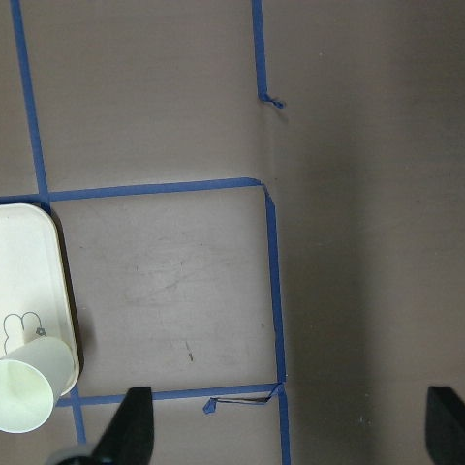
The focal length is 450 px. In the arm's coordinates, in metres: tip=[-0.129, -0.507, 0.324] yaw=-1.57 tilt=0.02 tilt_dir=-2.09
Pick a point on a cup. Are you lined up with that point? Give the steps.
Cup: at (18, 387)
Going straight down, the gripper lands at: (266, 249)
Offset right in the picture ≈ -0.271 m
Offset up in the picture ≈ -0.143 m
Picture right, in the arm's axes = (cos(yaw), sin(yaw)) = (cos(-1.57), sin(-1.57)) = (0.001, -1.000)
Picture up, in the arm's axes = (-sin(yaw), cos(yaw)) = (1.000, 0.001)
Move = offset right · picture right + offset up · picture up = -0.271 · (0.001, -1.000) + (-0.143) · (1.000, 0.001) = (-0.143, 0.271) m
Target = tip + move = (-0.129, -0.507) + (-0.143, 0.271) = (-0.272, -0.236) m
Distance to move = √((-0.143)² + 0.271²) = 0.306 m
Lined up (within 0.02 m)? 0.306 ≥ 0.02, so no
